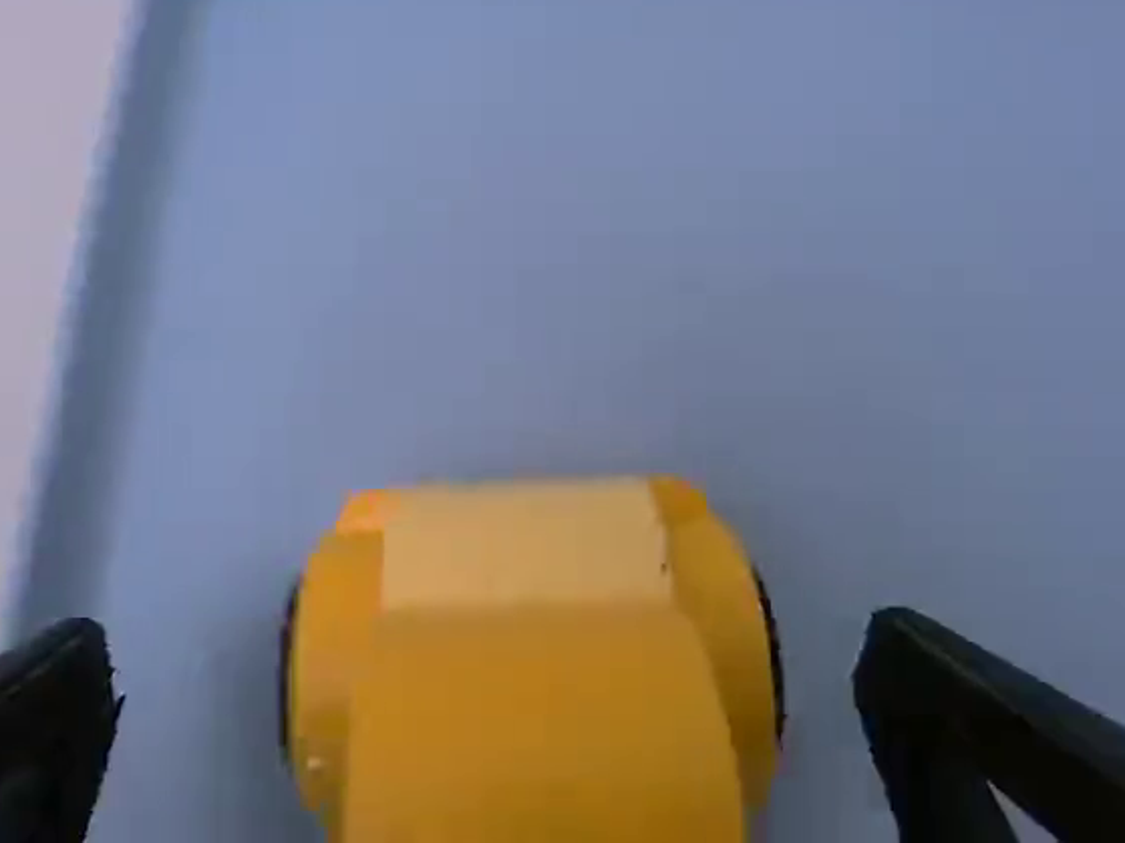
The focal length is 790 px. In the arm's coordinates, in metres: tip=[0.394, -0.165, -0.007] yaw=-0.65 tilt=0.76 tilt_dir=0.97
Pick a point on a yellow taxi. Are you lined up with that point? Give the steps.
Yellow taxi: at (532, 685)
Where the gripper would land if lowered straight down: (489, 658)
Gap right in the image ≈ 0.005 m
Gap up in the image ≈ -0.001 m
Image right, in the arm's axes = (cos(yaw), sin(yaw)) = (cos(-0.65), sin(-0.65)) = (0.796, -0.605)
Image up, in the arm's axes = (-sin(yaw), cos(yaw)) = (0.605, 0.796)
Move = gap right × image right + gap up × image up = 0.005 × (0.796, -0.605) + (-0.001) × (0.605, 0.796) = (0.003, -0.004) m
Target = tip + move = (0.394, -0.165) + (0.003, -0.004) = (0.397, -0.169) m
Length of the move = √(0.003² + (-0.004)²) = 0.005 m
Lined up (within 0.02 m)? 0.005 < 0.02, so yes
